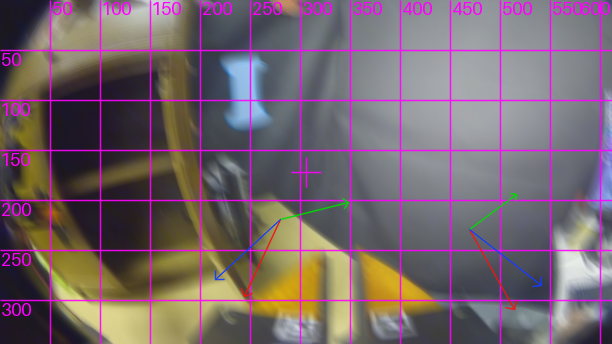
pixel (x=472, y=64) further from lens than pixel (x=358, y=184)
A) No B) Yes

A) No

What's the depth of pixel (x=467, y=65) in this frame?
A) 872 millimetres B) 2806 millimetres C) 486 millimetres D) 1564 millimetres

C) 486 millimetres

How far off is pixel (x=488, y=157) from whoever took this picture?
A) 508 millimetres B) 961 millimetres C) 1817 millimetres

A) 508 millimetres

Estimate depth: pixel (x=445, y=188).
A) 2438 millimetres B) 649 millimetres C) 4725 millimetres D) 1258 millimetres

B) 649 millimetres

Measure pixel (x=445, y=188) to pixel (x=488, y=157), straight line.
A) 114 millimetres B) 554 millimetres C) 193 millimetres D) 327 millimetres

C) 193 millimetres

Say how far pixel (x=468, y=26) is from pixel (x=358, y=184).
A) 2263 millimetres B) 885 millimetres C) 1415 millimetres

B) 885 millimetres

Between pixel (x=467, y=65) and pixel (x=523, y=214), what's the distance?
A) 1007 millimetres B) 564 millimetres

B) 564 millimetres

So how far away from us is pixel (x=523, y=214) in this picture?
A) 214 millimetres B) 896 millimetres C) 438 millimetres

C) 438 millimetres

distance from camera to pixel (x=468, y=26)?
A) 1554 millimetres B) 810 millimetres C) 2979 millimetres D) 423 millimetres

D) 423 millimetres

